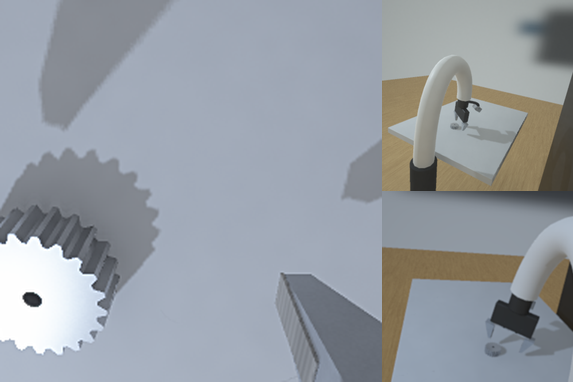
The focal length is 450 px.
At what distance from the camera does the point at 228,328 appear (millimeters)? ~147 mm
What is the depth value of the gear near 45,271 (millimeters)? ~122 mm
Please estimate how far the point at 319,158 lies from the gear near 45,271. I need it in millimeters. ~79 mm
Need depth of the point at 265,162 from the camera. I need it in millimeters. ~120 mm
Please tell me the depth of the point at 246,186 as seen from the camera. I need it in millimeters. ~123 mm
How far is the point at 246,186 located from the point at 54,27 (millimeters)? ~62 mm
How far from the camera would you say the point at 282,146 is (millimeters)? ~118 mm
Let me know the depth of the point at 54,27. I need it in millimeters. ~108 mm
